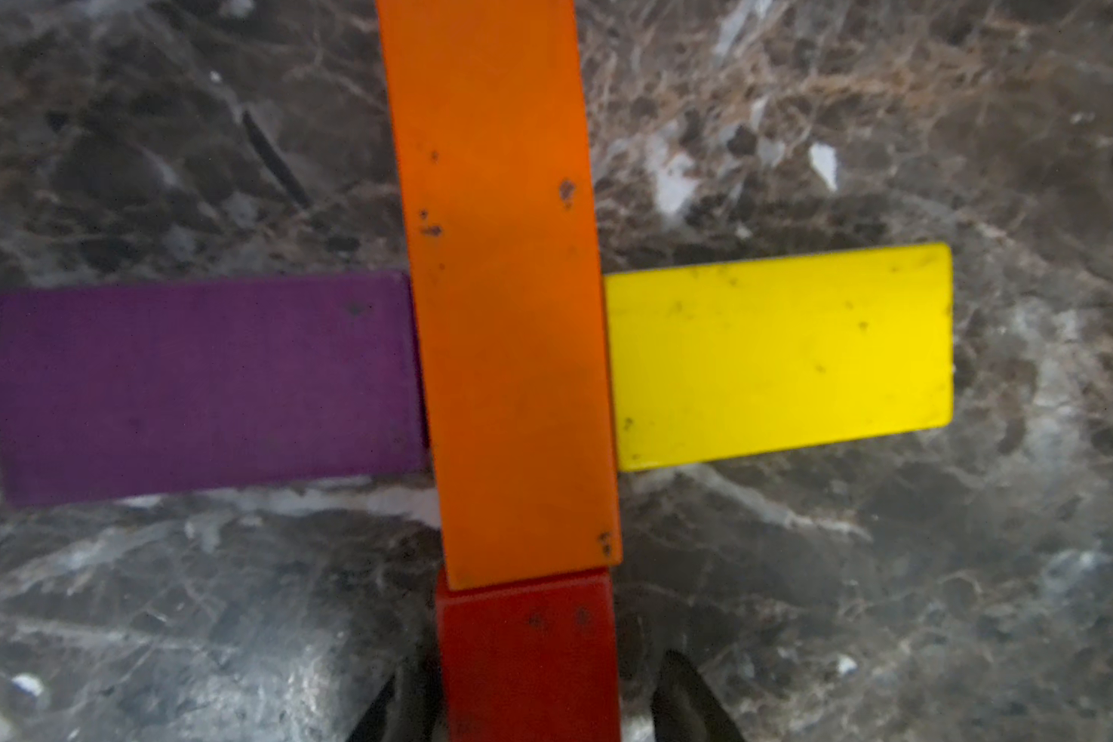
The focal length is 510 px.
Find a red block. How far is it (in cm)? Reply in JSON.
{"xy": [530, 731], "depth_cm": 8.4}
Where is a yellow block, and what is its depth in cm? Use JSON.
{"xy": [779, 357], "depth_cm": 8.3}
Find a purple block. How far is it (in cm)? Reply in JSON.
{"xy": [198, 387], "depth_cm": 7.3}
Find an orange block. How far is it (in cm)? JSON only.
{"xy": [496, 263], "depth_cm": 7.7}
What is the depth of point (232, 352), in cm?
7.3
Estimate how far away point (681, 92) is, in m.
0.092
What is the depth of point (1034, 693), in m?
0.115
